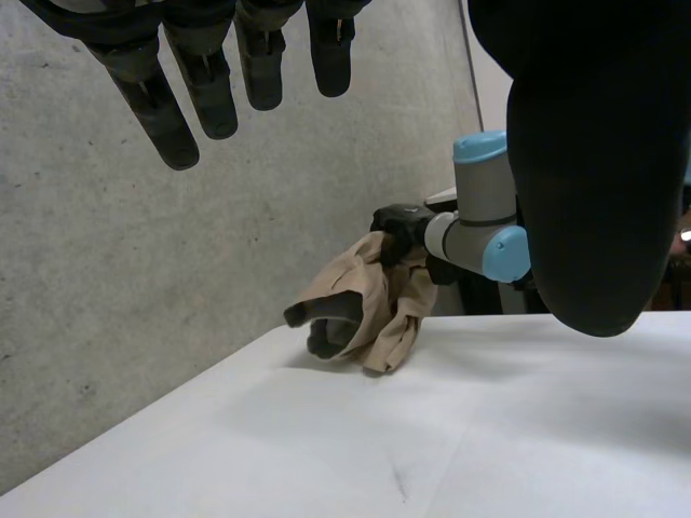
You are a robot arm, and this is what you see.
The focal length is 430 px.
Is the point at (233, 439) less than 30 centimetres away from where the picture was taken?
No.
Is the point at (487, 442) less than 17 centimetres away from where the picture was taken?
No.
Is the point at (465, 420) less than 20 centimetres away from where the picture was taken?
No.
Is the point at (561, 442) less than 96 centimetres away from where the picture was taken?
Yes.
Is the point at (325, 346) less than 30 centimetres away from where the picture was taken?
No.
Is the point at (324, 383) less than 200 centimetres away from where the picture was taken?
Yes.
